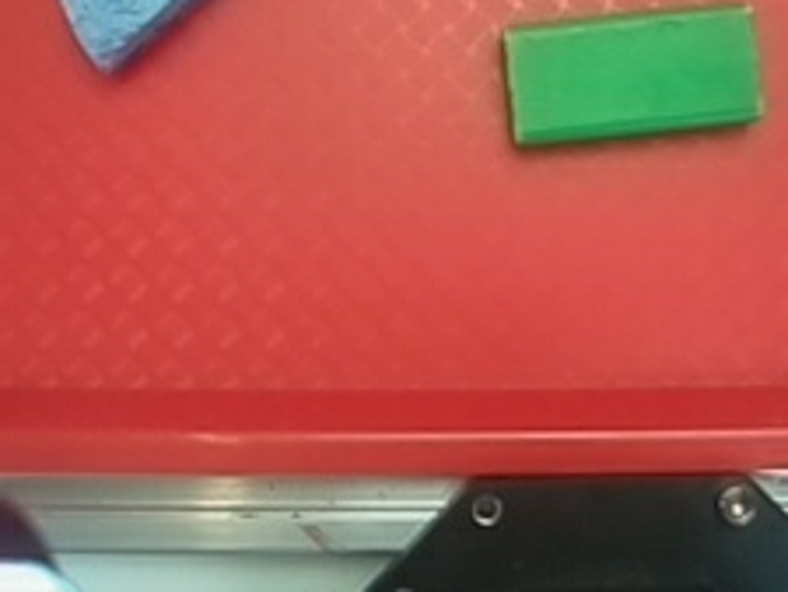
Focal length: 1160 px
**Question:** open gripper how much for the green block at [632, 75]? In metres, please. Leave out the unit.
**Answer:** 0.03

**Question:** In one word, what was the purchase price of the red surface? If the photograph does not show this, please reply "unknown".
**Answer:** Unknown

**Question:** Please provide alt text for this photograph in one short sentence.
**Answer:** A red textured surface holds a green block and a partly visible blue object, with metal and black parts below its edge.

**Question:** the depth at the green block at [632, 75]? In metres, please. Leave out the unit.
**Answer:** 0.29

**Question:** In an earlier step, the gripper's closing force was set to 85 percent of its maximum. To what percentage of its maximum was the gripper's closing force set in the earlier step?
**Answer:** The closing force was set to 85 percent of its maximum.

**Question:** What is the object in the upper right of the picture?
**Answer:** It is a green rectangular block.

